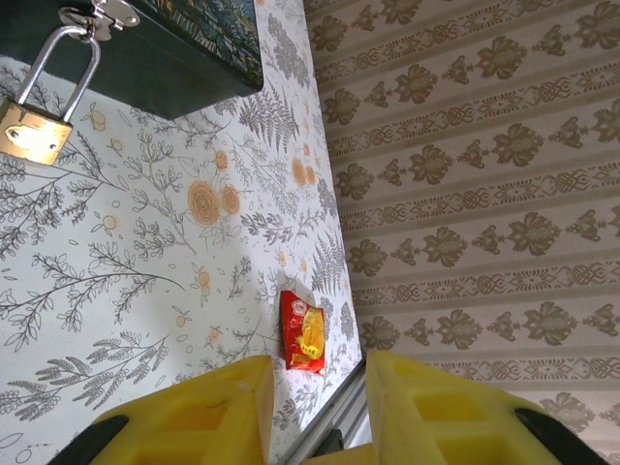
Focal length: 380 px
Input: Depth to point (574, 233), please.
Output: 22.2 inches
Input: farther from camera: point (116, 156) than point (467, 146)? Return a boolean.
Output: false
Input: Could you check if point (142, 28) is closer to the camera than 11 inches? Return a boolean.
Output: true
Input: Looking at this photo, is point (385, 344) or point (77, 312) farther from where the picture was taken?
Output: point (385, 344)
